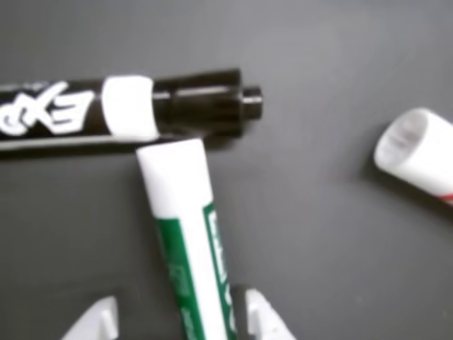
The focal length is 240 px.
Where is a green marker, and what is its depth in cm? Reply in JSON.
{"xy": [186, 254], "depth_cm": 6.8}
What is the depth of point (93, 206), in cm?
8.1
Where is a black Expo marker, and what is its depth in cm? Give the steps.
Pixel: (141, 107)
Opposite edges: (128, 76), (132, 141)
Span in pixels = sqrt((132 - 128)^2 + (141 - 76)^2) = 65 px
Real span ≈ 1.7 cm
Depth = focal length * real span / span in pixels = 240 * 1.7 / 65 = 6.3 cm
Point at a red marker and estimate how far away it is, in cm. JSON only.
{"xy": [418, 151], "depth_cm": 5.9}
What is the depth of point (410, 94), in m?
0.07
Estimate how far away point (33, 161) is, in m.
0.08
